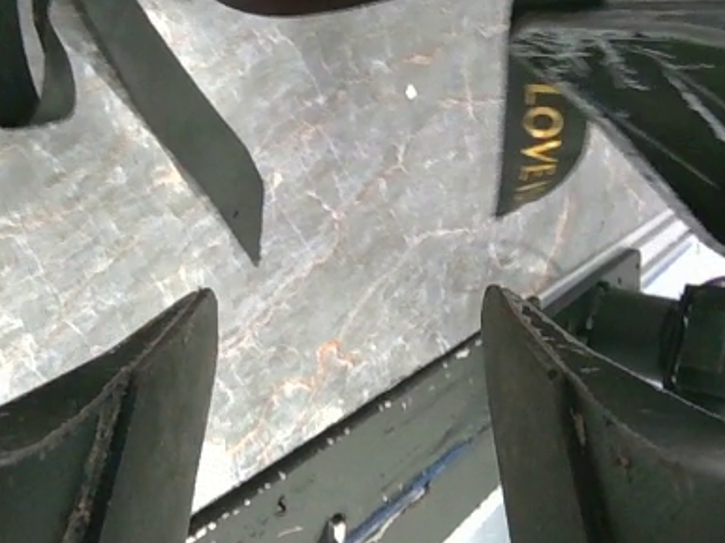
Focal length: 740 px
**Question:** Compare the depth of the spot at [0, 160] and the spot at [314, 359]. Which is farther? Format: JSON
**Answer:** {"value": "spot at [314, 359]"}

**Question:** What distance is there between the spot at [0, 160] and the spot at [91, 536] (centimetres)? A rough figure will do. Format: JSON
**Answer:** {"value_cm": 16}

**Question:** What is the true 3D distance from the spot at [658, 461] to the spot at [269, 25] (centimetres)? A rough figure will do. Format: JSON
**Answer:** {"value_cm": 25}

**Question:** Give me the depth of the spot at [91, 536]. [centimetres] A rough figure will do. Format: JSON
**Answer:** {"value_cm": 8}

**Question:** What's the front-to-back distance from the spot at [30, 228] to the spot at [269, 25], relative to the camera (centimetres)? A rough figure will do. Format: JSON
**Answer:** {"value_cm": 6}

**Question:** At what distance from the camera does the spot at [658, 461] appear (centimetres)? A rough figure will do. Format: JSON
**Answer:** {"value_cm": 7}

